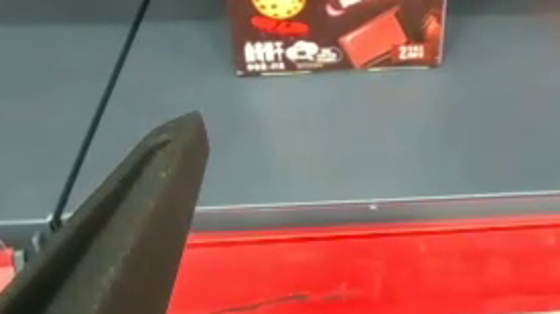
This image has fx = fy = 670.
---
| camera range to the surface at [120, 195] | 10.6 centimeters |
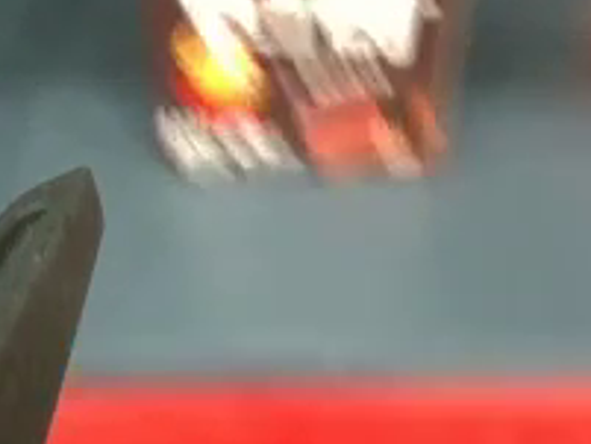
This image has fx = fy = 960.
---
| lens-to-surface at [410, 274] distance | 28.1 centimeters |
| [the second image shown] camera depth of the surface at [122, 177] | 31.8 centimeters |
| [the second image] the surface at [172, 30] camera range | 29.9 centimeters |
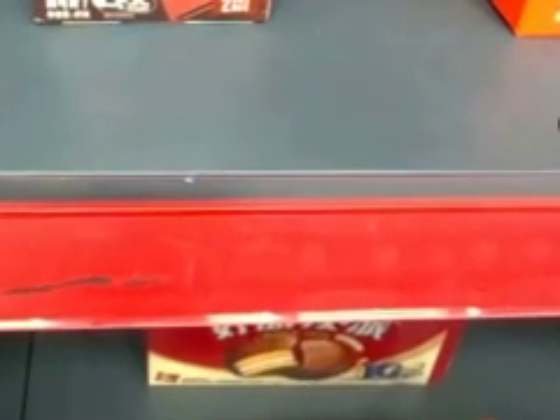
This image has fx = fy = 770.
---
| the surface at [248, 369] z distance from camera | 66.6 centimeters |
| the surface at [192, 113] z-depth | 25.8 centimeters |
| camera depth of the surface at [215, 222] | 23.7 centimeters |
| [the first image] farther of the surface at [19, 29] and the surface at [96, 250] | the surface at [19, 29] |
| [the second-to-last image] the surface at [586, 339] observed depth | 26.0 centimeters |
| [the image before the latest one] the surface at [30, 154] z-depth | 32.7 centimeters |
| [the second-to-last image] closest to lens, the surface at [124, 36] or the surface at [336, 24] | the surface at [336, 24] |
